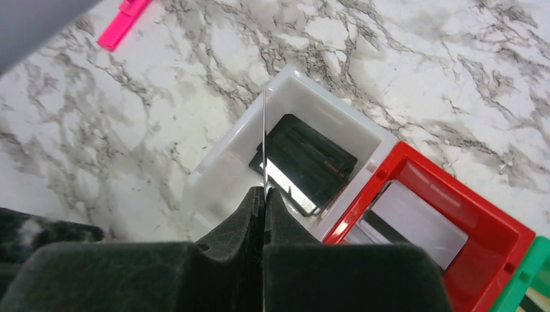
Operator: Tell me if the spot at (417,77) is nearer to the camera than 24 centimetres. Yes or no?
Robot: no
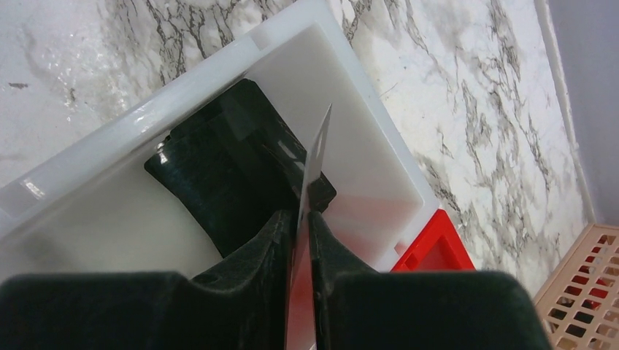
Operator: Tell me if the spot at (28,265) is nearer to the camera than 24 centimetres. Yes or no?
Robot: yes
